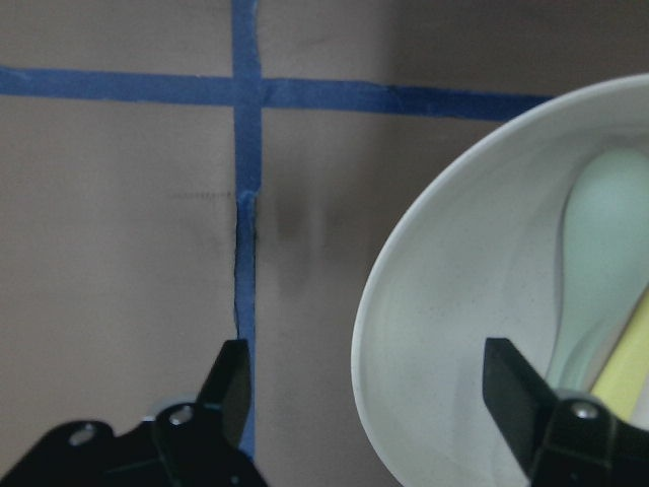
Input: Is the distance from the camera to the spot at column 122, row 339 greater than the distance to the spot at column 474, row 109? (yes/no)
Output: Yes
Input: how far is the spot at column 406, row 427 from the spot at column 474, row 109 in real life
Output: 146 mm
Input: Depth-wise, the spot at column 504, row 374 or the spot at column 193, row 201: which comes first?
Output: The spot at column 504, row 374
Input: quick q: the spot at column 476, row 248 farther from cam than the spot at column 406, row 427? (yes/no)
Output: No
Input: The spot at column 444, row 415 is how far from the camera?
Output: 221 mm
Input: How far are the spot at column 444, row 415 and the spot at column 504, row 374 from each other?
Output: 103 mm
